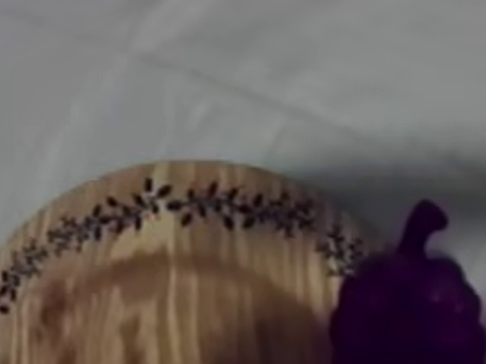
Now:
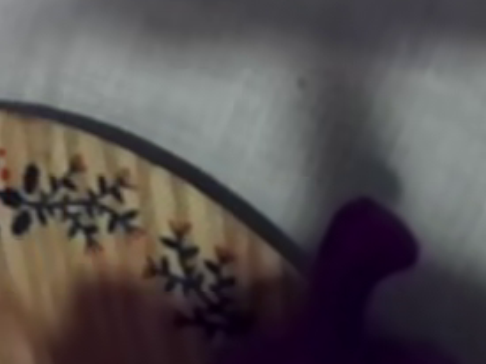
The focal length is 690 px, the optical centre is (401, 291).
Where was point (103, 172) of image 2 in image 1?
[299, 200]
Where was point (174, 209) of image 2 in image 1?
[334, 219]
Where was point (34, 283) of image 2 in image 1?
[250, 254]
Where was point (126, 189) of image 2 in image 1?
[310, 209]
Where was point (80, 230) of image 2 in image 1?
[282, 227]
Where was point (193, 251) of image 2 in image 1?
[342, 239]
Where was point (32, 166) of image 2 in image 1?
[259, 194]
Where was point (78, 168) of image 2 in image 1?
[286, 197]
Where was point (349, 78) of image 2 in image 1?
[421, 167]
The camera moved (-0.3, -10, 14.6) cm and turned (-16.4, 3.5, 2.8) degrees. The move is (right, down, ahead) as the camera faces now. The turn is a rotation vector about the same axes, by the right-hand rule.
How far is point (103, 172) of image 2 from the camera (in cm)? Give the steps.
Same point in image 1: (299, 200)
Lens distortion: too large to triangulate
Estimated depth ~ 14.4 cm
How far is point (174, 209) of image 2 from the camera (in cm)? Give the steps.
Same point in image 1: (334, 219)
Lens distortion: too large to triangulate
Estimated depth ~ 14.5 cm
